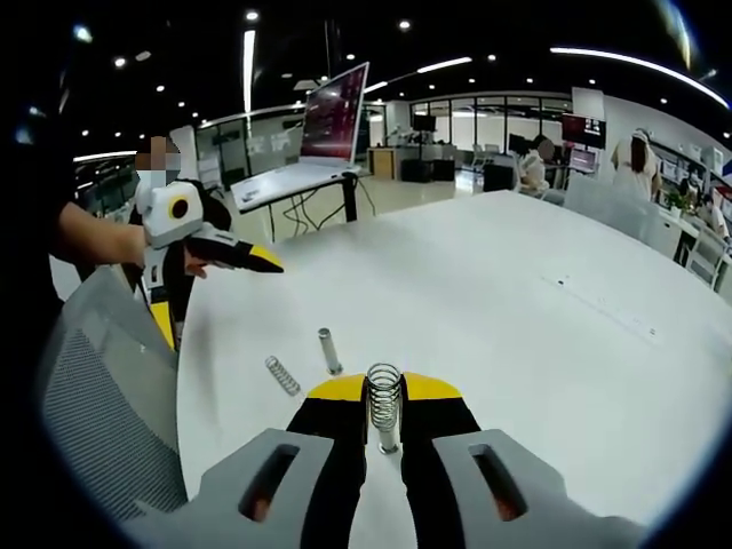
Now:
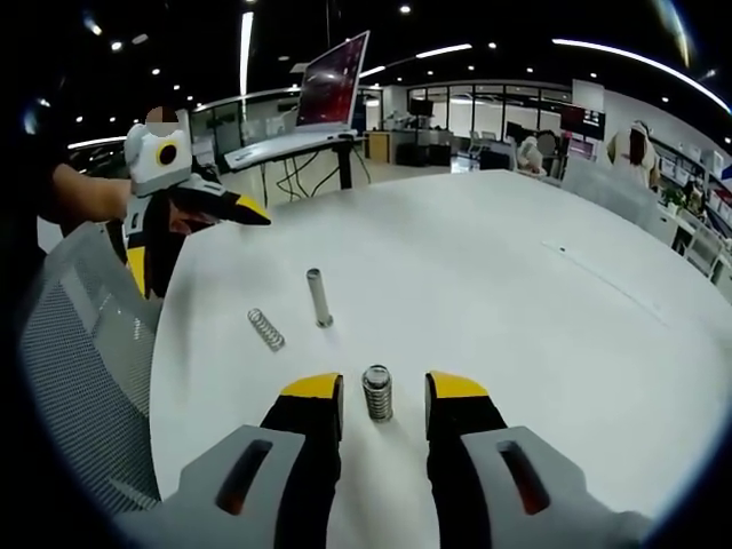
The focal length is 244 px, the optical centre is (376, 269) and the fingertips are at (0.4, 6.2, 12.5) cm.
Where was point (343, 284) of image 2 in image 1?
[351, 330]
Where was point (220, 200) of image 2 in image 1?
[233, 250]
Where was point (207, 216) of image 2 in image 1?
[222, 264]
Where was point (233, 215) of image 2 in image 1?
[247, 263]
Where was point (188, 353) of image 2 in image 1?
[213, 394]
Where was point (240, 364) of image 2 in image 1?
[262, 406]
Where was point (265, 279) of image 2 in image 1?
[279, 322]
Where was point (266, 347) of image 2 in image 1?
[283, 392]
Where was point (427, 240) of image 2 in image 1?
[428, 279]
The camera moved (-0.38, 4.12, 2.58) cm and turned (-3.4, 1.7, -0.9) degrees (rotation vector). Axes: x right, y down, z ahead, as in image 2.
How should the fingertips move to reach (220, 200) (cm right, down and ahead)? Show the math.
Match in image 1: (233, 250)
Lens distortion: too large to triangulate
Estimated depth ≈ 22.3 cm
Right of the camera ≈ -17.4 cm
Down from the camera ≈ -7.7 cm
Offset = (right, down, depth) − fingertips = (-17.4, -7.7, 22.3) − (0.4, 6.2, 12.5) = (-17.8, -13.9, 9.8) cm
Between the fingers? no
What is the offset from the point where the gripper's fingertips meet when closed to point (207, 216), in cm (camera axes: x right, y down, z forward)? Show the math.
Match in image 1: (222, 264)
Lens distortion: too large to triangulate
Estimated depth ≈ 23.3 cm
Right of the camera ≈ -19.9 cm
Down from the camera ≈ -6.2 cm
Offset = (right, down, depth) − fingertips = (-19.9, -6.2, 23.3) − (0.4, 6.2, 12.5) = (-20.3, -12.4, 10.8) cm
Between the fingers? no
